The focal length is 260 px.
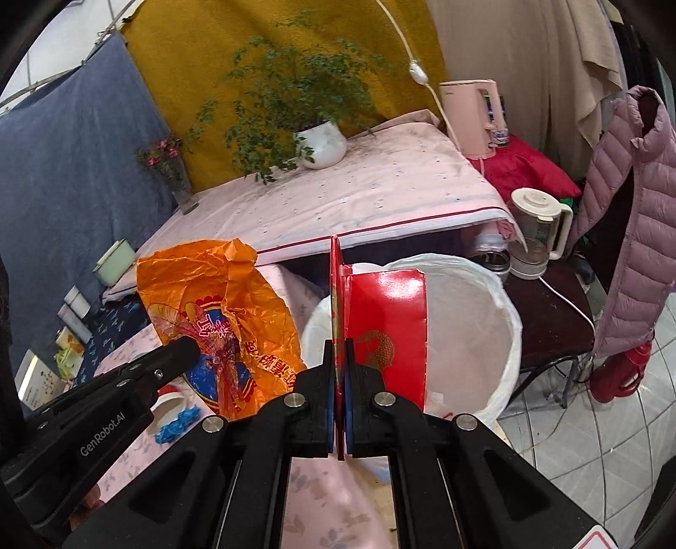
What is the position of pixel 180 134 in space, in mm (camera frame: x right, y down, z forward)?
(-751, -704, 916)

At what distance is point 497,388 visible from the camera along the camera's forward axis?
188 millimetres

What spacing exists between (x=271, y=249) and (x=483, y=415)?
1.455 ft

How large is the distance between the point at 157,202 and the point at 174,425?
1254mm

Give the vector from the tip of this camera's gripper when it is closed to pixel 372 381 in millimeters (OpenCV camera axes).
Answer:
(11, -1, -39)

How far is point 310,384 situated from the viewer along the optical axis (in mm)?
89

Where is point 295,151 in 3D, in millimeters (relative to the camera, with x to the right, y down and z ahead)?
(-139, -413, 737)

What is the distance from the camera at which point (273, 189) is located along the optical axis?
77.2 cm

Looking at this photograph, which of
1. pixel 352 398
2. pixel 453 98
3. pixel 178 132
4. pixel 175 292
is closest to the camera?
pixel 352 398

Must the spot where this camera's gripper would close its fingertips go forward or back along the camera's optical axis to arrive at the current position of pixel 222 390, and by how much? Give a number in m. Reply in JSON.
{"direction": "forward", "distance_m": 0.021}

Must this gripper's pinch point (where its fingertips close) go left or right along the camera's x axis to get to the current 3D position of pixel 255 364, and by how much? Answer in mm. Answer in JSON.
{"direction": "left", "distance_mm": 57}

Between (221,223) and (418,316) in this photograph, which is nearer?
(418,316)

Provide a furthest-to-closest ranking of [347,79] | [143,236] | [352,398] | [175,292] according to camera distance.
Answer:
[143,236]
[347,79]
[175,292]
[352,398]

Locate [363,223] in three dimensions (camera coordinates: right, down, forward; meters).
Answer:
(0.040, -0.103, 0.439)

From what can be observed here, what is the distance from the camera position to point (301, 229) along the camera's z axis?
487 mm

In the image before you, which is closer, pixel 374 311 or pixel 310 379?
pixel 310 379

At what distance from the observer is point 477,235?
1.343 feet

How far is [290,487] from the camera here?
197 mm

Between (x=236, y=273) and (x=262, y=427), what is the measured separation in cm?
10.4

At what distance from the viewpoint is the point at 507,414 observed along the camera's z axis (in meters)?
0.73

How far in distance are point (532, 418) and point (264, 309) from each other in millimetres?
1022

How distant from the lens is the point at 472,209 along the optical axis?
0.37 metres

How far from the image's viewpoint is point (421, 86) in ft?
2.23

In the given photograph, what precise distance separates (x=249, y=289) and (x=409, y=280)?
97 millimetres

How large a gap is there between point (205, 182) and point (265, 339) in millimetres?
1330

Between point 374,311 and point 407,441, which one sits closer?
point 407,441

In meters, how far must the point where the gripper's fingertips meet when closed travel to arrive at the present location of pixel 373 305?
0.03
